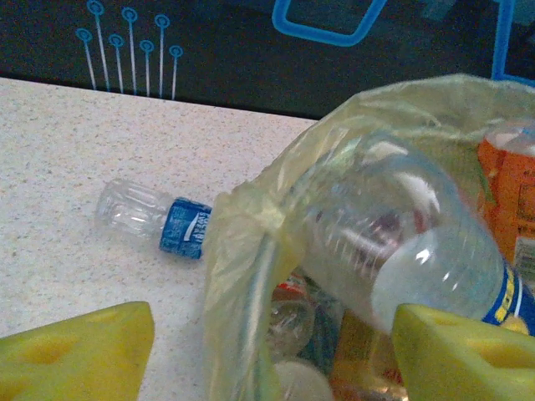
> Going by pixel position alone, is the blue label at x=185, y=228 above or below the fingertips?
In the image, the blue label at x=185, y=228 is above the fingertips.
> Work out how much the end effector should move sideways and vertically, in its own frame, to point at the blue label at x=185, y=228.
The gripper should go 3.7in to the left and 4.5in down.
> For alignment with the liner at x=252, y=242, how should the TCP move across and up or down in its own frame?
Shift it 0.3in to the left and 0.0in up.
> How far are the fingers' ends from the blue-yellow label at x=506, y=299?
3.4in from the fingertips.
